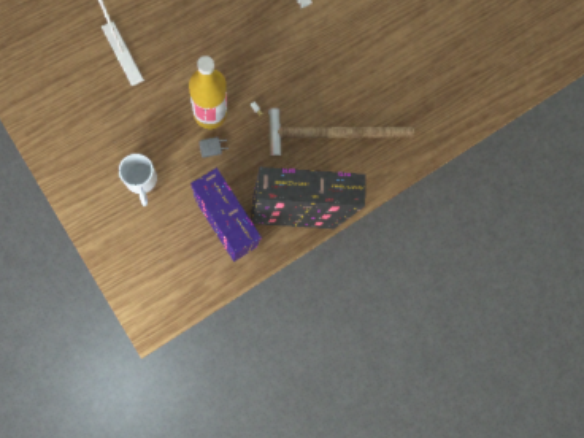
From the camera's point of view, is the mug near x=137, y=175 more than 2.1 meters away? No.
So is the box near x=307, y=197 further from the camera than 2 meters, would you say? No.
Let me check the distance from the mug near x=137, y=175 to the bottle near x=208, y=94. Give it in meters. About 0.29 meters.
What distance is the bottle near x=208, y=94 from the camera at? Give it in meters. About 1.23 meters.
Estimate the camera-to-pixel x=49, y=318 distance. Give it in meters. About 1.99 meters.
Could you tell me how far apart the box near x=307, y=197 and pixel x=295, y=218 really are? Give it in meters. About 0.19 meters.
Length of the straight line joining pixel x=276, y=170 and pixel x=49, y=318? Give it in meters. About 1.22 meters.
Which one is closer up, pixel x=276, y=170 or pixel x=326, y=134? Pixel x=276, y=170.
